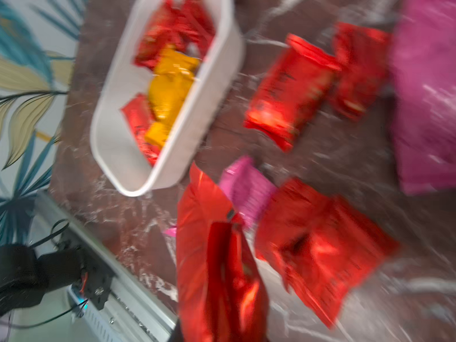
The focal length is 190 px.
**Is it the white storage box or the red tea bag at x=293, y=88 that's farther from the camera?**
The white storage box.

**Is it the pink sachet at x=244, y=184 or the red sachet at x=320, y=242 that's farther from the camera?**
The pink sachet.

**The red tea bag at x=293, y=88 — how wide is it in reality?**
~57mm.

